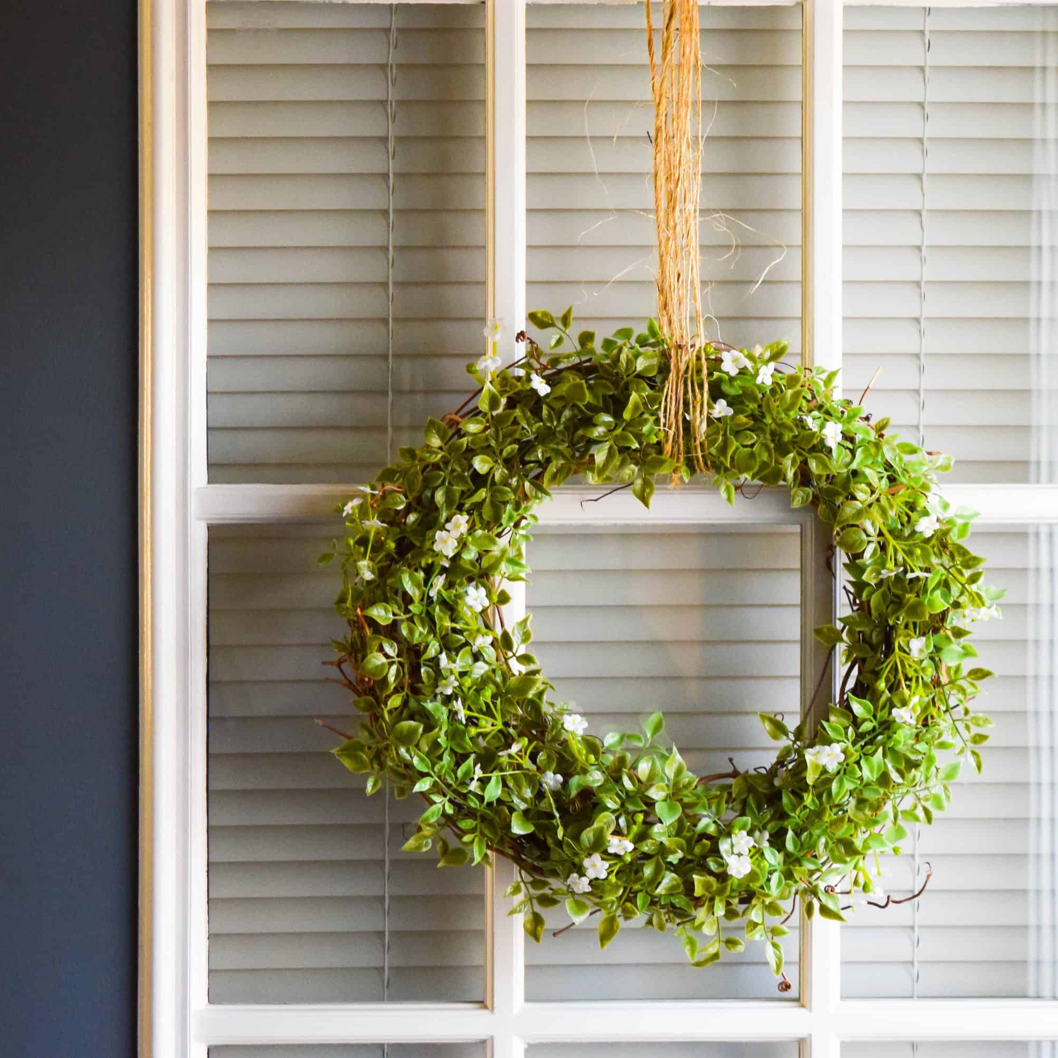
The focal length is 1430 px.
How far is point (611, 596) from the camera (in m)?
0.881
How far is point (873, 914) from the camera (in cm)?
88.9
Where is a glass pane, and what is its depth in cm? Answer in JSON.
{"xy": [309, 808], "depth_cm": 88.0}
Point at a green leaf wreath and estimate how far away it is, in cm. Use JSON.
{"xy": [642, 784], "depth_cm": 81.0}
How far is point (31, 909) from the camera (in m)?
0.871
